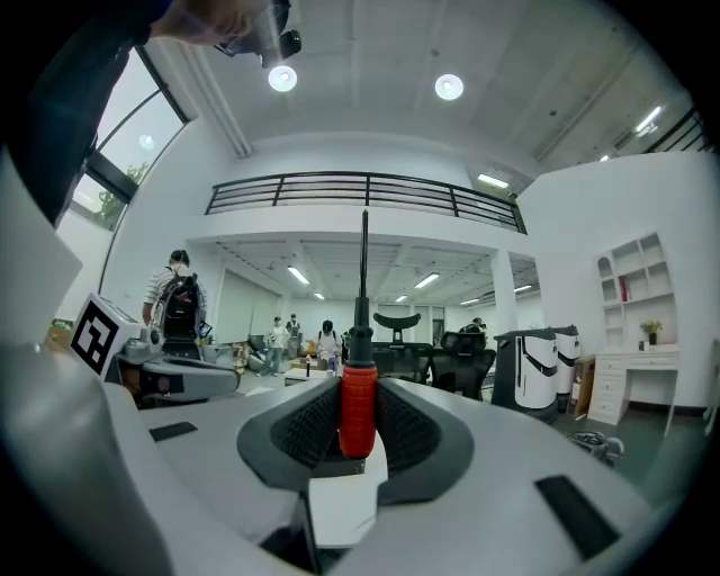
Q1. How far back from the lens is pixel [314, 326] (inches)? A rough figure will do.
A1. The camera is 242 in from pixel [314, 326].

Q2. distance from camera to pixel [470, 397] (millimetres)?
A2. Depth: 1132 mm.

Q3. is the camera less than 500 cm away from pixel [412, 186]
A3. Yep

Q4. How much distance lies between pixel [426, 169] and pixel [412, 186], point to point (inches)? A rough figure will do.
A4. approx 32 in

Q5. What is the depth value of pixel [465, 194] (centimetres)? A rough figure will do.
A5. That's 270 cm.

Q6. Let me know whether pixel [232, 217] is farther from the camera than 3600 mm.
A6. Nope

